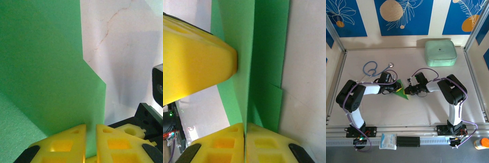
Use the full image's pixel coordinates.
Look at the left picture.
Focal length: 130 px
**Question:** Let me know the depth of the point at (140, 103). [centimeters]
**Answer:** 16.1

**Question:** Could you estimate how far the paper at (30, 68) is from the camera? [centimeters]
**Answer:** 6.6

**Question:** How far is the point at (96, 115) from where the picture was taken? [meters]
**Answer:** 0.110

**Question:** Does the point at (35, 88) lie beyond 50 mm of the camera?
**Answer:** yes

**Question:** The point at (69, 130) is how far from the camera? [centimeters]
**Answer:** 8.0

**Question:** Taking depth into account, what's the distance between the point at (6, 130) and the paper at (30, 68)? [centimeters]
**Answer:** 3.4

